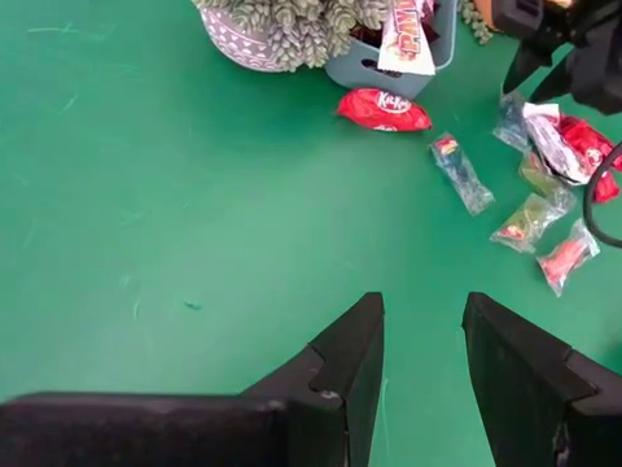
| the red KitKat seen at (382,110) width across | 3.0 cm |
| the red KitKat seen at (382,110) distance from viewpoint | 33.5 cm |
